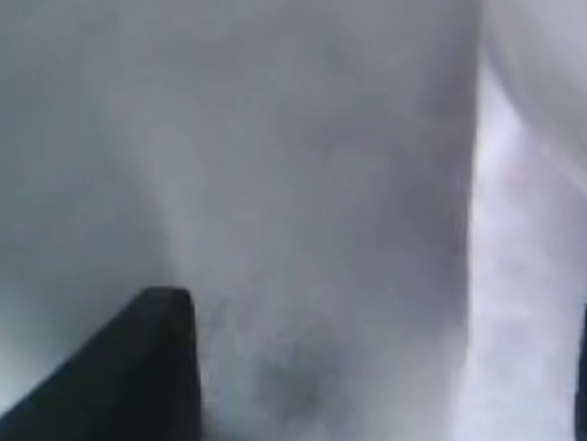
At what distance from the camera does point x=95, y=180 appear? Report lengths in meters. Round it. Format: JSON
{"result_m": 0.16}
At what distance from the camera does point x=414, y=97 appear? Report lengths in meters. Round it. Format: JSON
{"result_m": 0.17}
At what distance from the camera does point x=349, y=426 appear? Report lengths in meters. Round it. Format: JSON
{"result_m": 0.16}
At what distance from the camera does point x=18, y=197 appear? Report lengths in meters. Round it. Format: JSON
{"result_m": 0.16}
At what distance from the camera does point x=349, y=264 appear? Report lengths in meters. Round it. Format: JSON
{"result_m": 0.17}
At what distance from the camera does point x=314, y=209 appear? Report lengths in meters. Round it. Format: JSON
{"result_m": 0.17}
